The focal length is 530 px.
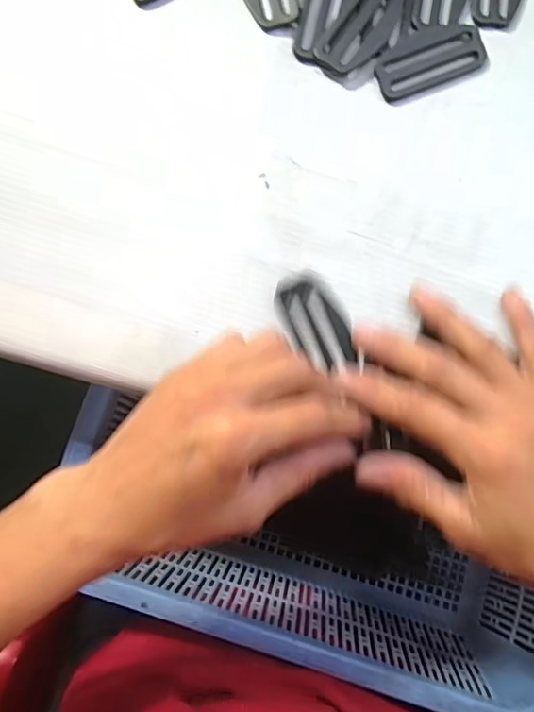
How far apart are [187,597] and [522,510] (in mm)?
231

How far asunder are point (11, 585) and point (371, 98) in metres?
0.281

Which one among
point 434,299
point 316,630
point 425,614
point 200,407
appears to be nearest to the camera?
point 200,407

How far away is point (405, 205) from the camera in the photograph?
0.269 m

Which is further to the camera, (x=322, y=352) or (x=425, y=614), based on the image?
(x=425, y=614)

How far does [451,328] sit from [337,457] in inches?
3.25

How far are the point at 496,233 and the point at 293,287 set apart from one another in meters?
0.110

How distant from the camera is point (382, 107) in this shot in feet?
0.897

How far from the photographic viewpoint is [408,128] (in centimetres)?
27.2

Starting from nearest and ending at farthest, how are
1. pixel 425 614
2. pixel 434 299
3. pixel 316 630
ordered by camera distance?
pixel 434 299 → pixel 316 630 → pixel 425 614

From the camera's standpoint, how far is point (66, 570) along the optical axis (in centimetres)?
22.3

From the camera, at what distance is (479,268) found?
0.264m

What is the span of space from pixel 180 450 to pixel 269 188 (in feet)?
0.472

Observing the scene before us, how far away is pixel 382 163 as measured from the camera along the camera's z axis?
272 millimetres

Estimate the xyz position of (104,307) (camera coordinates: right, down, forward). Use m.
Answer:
(-0.083, -0.025, 0.283)

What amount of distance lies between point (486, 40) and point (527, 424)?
205 mm

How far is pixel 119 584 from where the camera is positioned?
13.41 inches

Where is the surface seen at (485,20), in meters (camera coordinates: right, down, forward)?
(0.117, -0.180, 0.270)

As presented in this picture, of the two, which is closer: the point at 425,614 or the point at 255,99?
the point at 255,99

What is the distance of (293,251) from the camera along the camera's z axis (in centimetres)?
27.0

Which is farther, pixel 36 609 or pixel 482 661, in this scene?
pixel 482 661

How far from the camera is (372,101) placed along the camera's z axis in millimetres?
274

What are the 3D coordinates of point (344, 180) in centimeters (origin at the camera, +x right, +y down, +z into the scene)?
(4.1, -9.2, 27.3)
